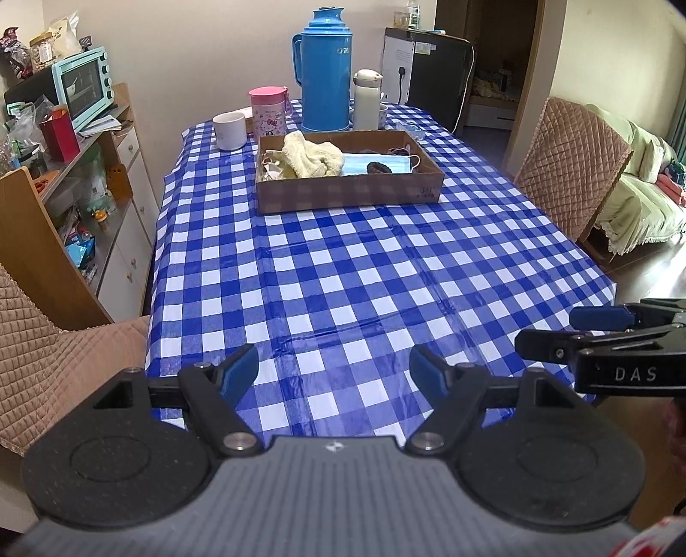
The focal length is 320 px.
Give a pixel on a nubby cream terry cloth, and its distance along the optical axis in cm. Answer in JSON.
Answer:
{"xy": [315, 161], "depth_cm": 54.3}

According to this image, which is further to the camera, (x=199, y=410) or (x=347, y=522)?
(x=199, y=410)

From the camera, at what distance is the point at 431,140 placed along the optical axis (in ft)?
2.692

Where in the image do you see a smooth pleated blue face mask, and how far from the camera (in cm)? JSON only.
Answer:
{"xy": [365, 163], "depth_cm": 62.3}

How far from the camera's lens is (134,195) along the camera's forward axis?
1.198 m

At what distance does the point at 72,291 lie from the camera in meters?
0.695

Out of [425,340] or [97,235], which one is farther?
[97,235]

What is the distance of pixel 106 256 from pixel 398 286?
0.981 m

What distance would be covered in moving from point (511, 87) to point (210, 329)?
14.344 feet

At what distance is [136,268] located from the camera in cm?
114.4

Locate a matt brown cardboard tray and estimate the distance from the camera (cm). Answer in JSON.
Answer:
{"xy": [350, 195], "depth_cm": 54.6}

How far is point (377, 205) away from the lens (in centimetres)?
57.1

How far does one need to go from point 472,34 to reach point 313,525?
3311 millimetres

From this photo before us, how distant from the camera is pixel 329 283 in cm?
43.5

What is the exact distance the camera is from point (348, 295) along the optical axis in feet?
1.386

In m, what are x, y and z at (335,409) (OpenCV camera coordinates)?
(0.002, 0.144, 0.312)

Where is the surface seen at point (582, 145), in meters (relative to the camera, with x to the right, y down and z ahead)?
(0.905, -0.460, 0.836)

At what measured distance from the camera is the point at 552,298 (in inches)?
16.79

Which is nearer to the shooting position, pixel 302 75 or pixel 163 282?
pixel 163 282

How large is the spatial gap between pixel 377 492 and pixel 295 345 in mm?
327
